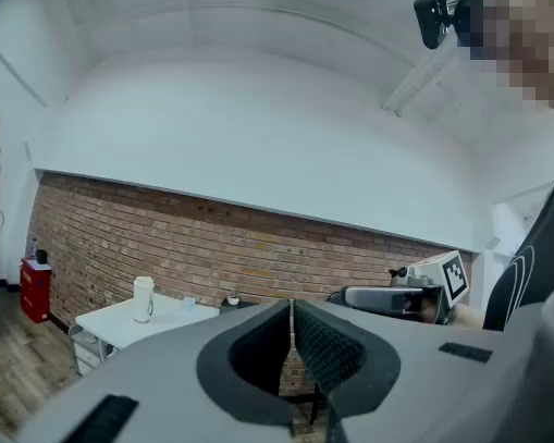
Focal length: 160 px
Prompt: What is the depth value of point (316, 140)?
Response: Around 108.4 centimeters.

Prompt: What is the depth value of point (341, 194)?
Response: Around 102.7 centimeters.

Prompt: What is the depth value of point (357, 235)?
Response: Around 114.0 centimeters.

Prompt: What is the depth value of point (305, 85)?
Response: Around 119.6 centimeters.

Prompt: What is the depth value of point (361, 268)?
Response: Around 109.5 centimeters.

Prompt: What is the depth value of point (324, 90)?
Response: Around 121.2 centimeters.

